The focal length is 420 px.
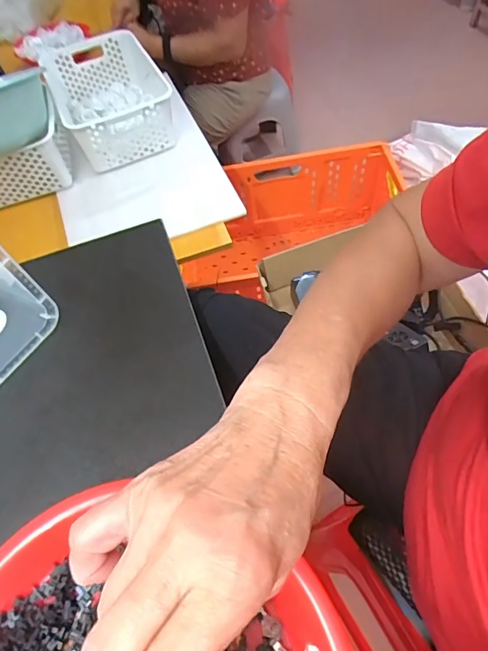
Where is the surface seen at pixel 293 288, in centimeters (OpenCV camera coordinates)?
(9.4, -7.1, 79.8)

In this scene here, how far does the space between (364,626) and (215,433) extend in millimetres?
670

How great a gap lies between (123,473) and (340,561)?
1.419 ft

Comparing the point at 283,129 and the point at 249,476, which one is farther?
the point at 283,129

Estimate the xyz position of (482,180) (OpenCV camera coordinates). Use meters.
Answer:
(0.137, -0.083, 0.240)

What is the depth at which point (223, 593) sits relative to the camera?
0.459 ft

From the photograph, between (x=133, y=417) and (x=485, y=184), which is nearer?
(x=485, y=184)

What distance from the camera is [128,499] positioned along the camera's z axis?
178 mm

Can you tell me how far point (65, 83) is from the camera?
36.33 inches

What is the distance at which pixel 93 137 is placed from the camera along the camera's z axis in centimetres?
77.7

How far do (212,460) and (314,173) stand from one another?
3.862 feet

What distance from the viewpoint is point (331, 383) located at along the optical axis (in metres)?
0.215

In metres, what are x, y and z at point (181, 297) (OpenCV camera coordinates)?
(-0.055, -0.025, 0.369)

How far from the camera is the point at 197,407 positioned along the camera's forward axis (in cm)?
31.8

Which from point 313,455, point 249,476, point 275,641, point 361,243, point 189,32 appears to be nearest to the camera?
point 249,476

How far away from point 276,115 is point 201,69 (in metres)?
0.362

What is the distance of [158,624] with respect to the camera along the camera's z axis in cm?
14.1

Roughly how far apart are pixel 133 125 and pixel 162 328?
61.1cm

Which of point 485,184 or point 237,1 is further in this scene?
point 237,1

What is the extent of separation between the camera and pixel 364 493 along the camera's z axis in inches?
16.51

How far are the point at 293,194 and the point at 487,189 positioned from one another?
1096mm

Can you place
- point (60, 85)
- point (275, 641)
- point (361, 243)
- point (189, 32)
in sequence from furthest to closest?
1. point (189, 32)
2. point (60, 85)
3. point (361, 243)
4. point (275, 641)

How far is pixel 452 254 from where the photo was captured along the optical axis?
0.908ft
